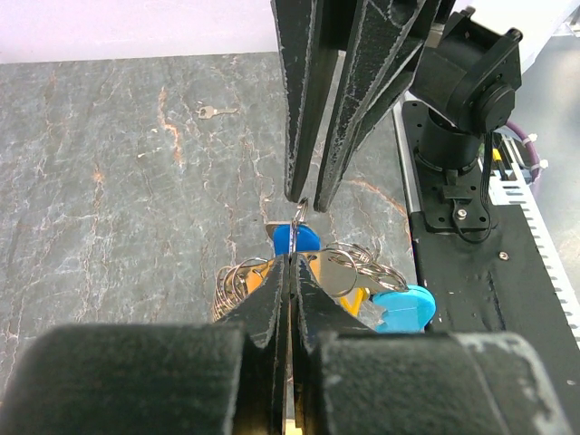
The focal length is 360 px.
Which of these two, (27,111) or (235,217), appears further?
(27,111)

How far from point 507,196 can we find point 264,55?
411 millimetres

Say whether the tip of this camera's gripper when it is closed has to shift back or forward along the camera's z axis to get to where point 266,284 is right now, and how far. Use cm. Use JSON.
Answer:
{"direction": "back", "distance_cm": 3.8}

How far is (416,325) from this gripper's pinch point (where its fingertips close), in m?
0.095

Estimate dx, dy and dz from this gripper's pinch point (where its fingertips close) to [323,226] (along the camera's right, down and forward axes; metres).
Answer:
(0.031, -0.011, 0.221)

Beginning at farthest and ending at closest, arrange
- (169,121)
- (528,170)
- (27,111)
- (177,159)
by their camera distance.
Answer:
(27,111) → (169,121) → (177,159) → (528,170)

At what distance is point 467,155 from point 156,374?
39.1 centimetres

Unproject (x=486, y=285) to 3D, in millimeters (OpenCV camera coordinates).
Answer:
(173, 60, 319)

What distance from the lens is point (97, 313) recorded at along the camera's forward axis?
333 mm

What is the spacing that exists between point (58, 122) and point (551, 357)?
63.8cm

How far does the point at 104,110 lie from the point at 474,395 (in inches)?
23.32

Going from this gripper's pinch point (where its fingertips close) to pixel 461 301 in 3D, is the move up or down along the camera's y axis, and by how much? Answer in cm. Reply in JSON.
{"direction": "down", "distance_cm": 5.5}

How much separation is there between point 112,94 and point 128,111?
5.7 centimetres

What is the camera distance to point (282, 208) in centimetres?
38.7

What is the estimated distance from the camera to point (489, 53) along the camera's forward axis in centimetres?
27.6

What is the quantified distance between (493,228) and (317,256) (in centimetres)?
26.7

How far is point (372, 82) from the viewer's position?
0.120 metres

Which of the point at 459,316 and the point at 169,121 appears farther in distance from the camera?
the point at 169,121

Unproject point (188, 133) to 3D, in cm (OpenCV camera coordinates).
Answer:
(-14.1, -11.2, 47.0)

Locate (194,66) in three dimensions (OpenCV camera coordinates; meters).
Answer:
(-0.161, -0.242, 0.564)

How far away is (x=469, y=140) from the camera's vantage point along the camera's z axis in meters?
0.347

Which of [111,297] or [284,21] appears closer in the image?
[284,21]

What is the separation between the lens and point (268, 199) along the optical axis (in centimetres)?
39.6

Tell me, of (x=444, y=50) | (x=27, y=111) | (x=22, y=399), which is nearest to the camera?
(x=22, y=399)

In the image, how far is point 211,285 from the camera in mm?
341

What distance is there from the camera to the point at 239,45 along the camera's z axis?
0.608 m

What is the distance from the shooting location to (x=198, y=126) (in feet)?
1.566
